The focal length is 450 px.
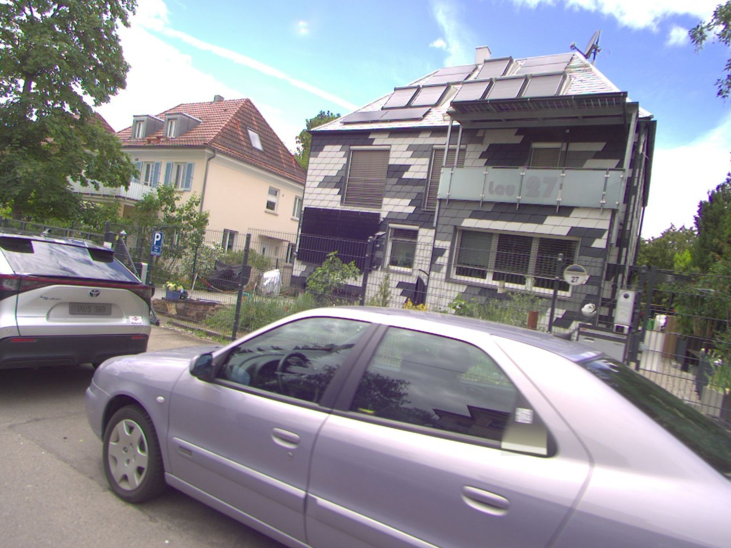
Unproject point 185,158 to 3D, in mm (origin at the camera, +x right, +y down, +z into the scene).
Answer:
(-9238, -5676, 23112)

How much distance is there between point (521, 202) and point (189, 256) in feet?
53.7

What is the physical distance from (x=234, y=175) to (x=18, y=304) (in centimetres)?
2099

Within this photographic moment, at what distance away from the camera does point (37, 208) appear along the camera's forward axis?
1695cm

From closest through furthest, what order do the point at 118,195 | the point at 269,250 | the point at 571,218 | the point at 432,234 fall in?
the point at 571,218, the point at 432,234, the point at 118,195, the point at 269,250

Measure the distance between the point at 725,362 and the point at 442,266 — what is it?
7770mm

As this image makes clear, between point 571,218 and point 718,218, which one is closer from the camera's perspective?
point 571,218

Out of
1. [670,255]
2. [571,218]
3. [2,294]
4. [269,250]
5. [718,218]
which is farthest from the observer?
[670,255]

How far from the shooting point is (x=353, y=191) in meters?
17.5

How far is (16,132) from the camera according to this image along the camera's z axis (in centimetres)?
1554

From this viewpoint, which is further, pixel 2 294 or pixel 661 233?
pixel 661 233

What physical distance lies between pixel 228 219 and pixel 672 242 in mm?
32278

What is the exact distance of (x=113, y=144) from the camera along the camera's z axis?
18.1 metres

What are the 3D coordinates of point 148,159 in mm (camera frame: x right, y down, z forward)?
(-11929, -6056, 24722)

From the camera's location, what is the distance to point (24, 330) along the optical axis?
4.01 meters

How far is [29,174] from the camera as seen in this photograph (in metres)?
14.1

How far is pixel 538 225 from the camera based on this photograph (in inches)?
490

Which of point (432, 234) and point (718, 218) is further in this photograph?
point (718, 218)

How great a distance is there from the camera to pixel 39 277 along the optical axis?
4226mm

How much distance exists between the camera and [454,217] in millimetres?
13668

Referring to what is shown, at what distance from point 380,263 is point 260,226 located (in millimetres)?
11911

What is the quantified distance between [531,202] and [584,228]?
152 centimetres

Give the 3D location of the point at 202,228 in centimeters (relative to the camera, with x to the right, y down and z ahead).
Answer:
(-687, -185, 1891)
